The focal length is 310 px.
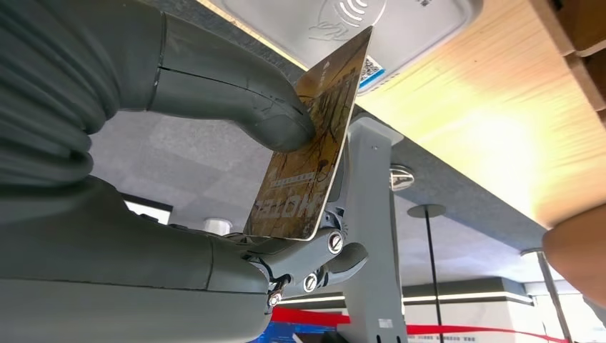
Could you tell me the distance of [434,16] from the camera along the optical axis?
14.4 cm

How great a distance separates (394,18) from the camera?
147 mm

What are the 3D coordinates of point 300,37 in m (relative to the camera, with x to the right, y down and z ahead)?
(-0.001, -0.071, 0.158)

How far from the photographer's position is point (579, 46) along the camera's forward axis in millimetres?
100

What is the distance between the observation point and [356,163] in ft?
4.549

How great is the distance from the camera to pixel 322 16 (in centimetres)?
14.7

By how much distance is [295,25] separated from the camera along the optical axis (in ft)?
0.499

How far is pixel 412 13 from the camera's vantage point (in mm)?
144

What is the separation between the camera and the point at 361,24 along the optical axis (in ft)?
0.492

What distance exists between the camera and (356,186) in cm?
134.6
